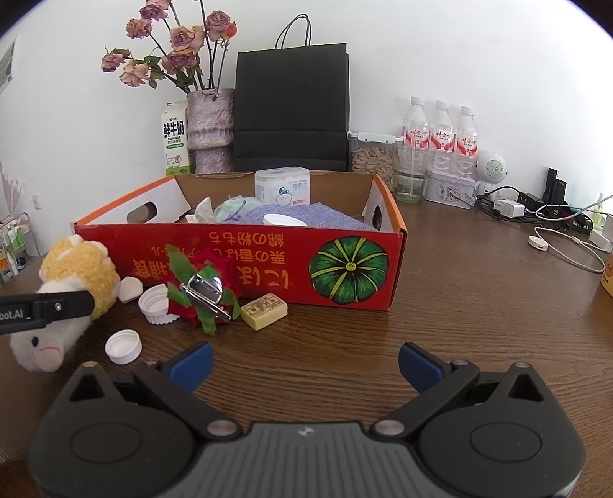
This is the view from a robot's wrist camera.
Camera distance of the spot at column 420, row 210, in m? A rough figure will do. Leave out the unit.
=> 0.48
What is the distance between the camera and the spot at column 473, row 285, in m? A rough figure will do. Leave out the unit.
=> 0.26
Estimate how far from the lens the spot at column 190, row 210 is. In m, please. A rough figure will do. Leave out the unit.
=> 0.44
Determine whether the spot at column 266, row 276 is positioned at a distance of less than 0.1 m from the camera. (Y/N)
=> N.
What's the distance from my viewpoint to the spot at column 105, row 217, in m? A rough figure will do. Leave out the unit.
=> 0.27
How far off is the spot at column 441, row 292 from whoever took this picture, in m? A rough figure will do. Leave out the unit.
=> 0.25
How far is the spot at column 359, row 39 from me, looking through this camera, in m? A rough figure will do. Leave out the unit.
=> 0.49
